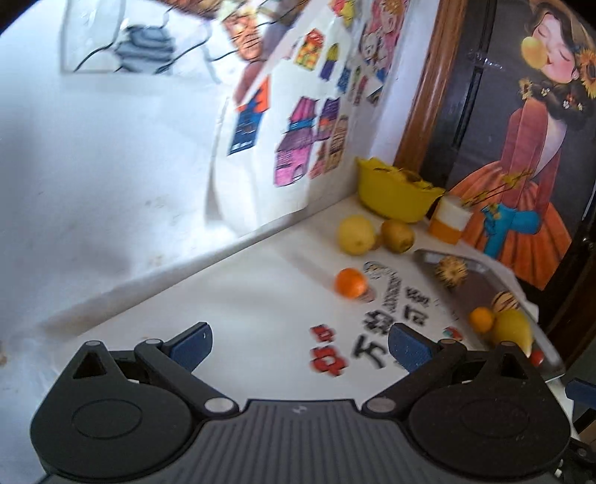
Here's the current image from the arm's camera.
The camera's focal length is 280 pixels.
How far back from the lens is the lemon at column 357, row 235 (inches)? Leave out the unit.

14.0

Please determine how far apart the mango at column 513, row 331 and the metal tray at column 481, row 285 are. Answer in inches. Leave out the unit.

7.2

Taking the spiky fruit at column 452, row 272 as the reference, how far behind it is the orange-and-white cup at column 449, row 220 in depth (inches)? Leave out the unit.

6.5

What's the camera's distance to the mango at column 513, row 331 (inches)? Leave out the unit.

9.8

